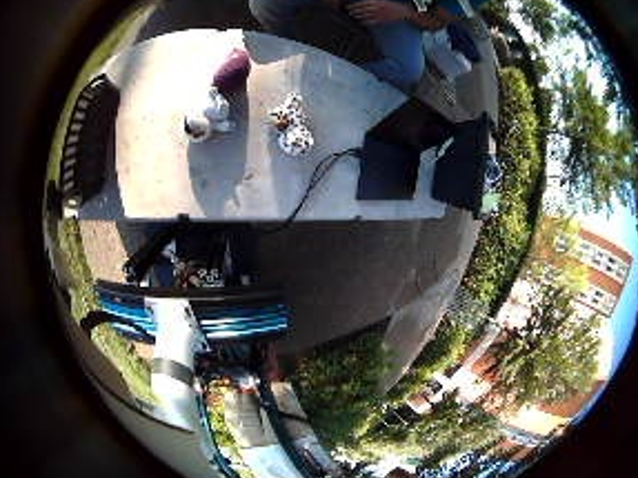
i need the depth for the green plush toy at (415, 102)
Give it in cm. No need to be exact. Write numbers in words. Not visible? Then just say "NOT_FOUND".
NOT_FOUND

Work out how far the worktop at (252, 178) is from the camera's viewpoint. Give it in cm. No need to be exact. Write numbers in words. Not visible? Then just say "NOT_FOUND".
Forty-five centimetres.

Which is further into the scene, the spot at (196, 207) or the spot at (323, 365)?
The spot at (323, 365).

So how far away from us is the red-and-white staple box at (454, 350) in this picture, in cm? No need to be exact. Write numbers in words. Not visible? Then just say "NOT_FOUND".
NOT_FOUND

